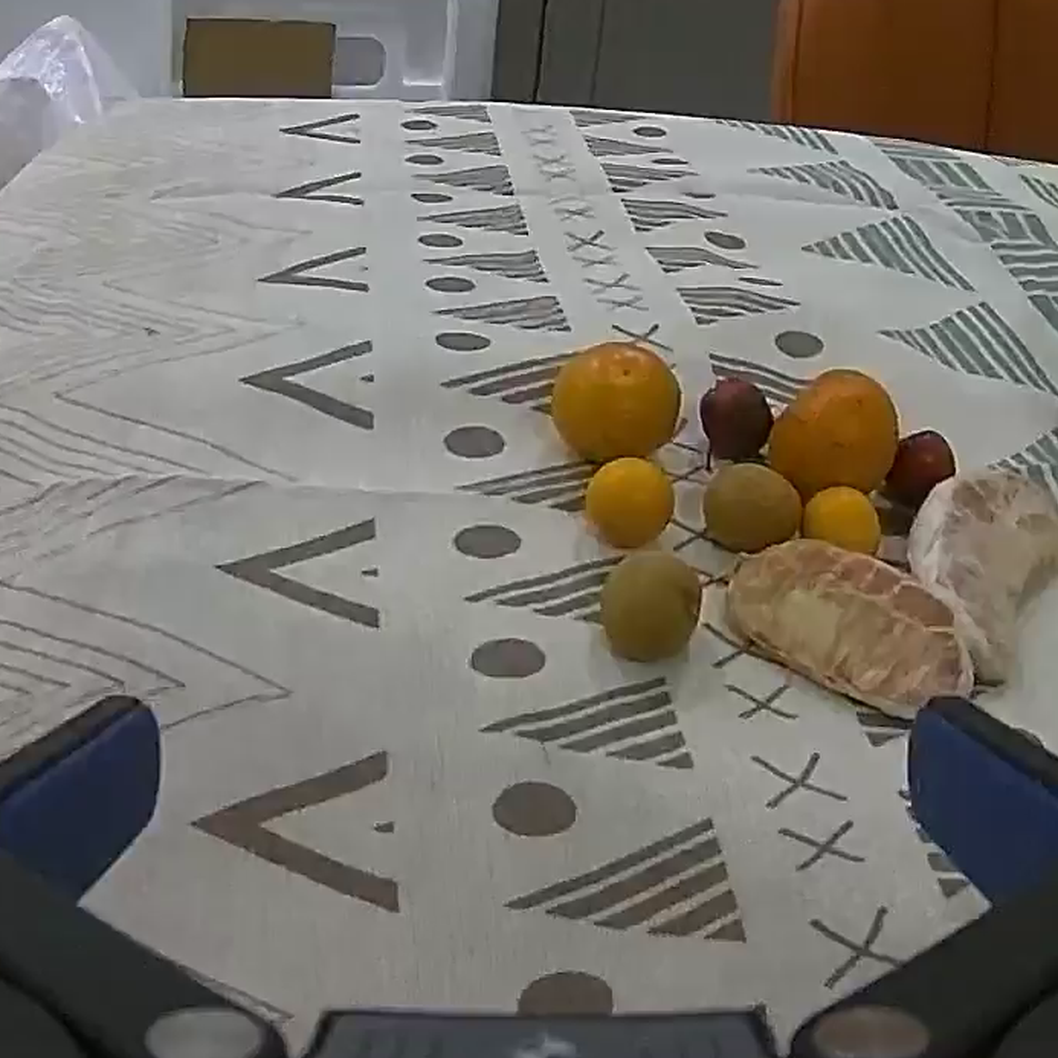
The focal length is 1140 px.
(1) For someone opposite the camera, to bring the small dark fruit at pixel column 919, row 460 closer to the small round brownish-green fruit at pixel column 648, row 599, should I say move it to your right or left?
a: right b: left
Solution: a
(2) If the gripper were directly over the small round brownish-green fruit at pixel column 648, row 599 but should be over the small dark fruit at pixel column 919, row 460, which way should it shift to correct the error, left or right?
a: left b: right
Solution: b
